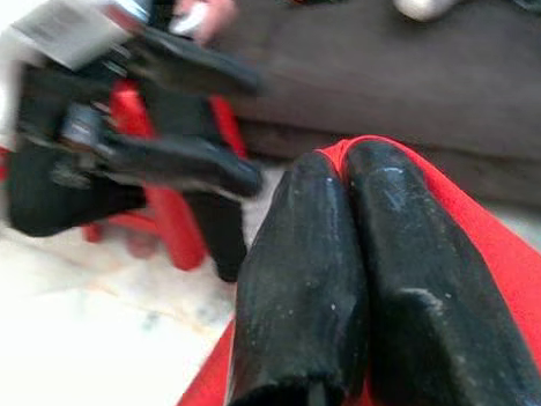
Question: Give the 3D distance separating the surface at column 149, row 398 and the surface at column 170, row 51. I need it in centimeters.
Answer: 79.1 centimeters.

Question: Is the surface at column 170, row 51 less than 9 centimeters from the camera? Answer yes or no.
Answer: No.

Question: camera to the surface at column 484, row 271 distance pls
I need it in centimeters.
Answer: 6.0 centimeters.

